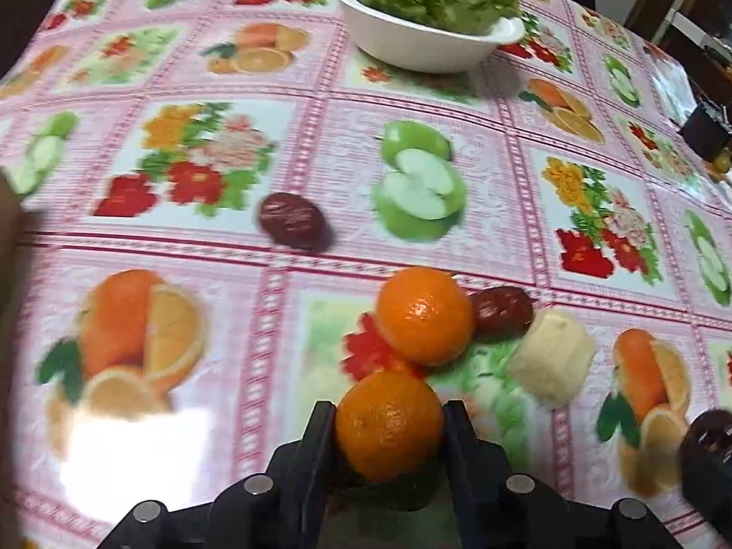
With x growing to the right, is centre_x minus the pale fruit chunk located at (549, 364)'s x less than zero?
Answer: Yes
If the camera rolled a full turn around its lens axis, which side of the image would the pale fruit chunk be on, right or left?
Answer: Right
